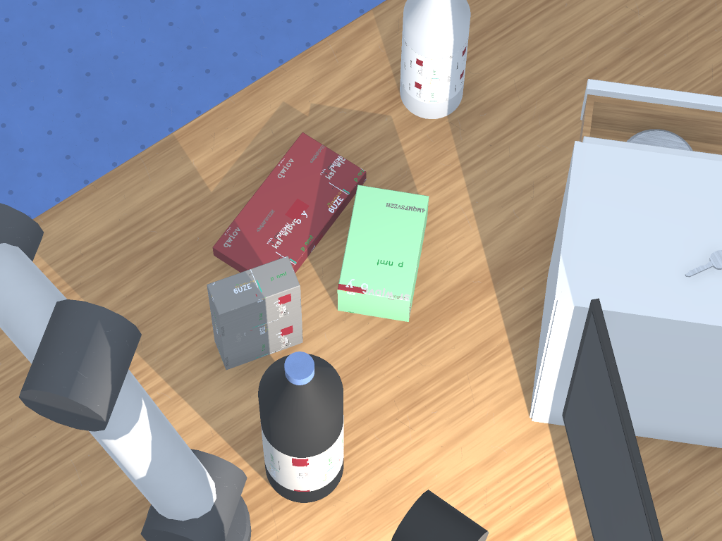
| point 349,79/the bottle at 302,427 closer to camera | the bottle at 302,427 |
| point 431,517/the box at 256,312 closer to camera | point 431,517 |
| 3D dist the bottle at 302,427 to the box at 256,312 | 0.20 meters |
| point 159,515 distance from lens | 2.44 meters |
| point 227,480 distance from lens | 2.46 meters |
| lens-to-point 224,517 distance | 2.46 meters |
